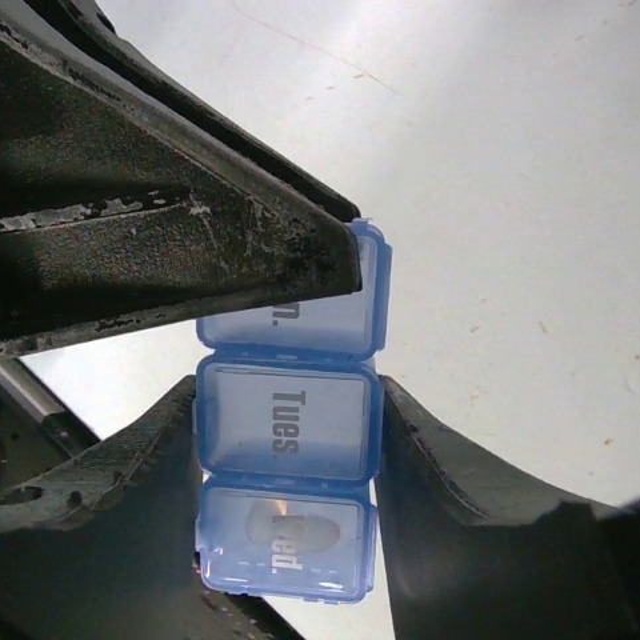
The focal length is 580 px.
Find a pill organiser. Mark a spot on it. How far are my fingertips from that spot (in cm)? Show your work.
Where the fingertips would meet: at (289, 388), depth ≈ 14.9 cm
Pill organiser: at (284, 539), depth ≈ 12.7 cm
Ahead = object depth - fingertip depth = 12.7 - 14.9 = -2.2 cm
Right of the fingertips ≈ -0.1 cm
Down from the fingertips ≈ 3.1 cm
Total distance = √(ahead² + right² + down²) = √((-2.2)² + (-0.1)² + 3.1²) = 3.8 cm
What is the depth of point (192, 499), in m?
0.097
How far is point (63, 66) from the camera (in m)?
0.095
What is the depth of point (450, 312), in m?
0.344
